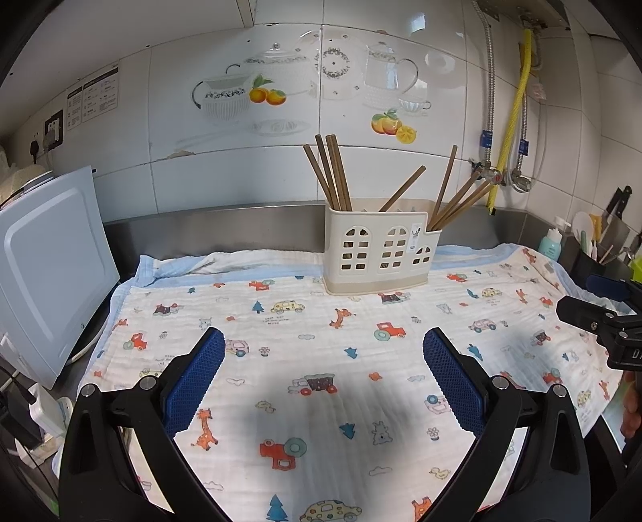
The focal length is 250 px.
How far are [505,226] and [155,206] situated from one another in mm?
880

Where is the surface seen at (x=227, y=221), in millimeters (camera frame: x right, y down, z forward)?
(-179, -72, 432)

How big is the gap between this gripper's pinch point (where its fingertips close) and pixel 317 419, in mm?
153

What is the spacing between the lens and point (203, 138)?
1.220ft

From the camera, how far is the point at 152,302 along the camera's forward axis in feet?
1.145

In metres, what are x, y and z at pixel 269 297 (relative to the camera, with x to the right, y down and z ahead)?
(-0.086, 0.060, 0.387)

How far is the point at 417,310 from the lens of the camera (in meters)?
0.364

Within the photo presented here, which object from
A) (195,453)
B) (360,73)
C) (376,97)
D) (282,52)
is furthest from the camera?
(376,97)

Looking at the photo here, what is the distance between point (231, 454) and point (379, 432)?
147 mm

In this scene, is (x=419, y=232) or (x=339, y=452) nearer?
(x=339, y=452)

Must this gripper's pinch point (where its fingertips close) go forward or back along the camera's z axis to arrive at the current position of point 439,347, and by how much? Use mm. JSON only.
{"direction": "back", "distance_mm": 37}

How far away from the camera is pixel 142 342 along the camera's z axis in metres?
0.273

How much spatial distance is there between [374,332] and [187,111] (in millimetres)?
487

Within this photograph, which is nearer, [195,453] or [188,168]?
[195,453]

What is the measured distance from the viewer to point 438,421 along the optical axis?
20.3 cm

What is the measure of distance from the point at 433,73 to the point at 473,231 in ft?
1.304

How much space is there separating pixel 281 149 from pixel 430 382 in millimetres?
434

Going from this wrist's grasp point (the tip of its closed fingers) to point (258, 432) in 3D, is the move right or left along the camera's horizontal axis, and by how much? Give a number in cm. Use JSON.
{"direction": "left", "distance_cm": 6.4}

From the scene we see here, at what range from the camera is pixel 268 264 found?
0.453 m

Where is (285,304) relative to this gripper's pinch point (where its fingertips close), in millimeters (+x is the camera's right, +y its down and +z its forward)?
(-58, 35, 243)

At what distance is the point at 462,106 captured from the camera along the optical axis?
0.411m

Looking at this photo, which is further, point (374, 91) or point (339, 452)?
point (374, 91)

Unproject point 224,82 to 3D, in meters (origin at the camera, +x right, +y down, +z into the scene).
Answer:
(-0.174, -0.313, 0.328)

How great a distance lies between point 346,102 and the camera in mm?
387

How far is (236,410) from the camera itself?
21.4cm

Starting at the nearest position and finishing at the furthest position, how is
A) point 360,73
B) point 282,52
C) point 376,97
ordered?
point 282,52 < point 360,73 < point 376,97

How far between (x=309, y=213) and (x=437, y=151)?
31.0cm
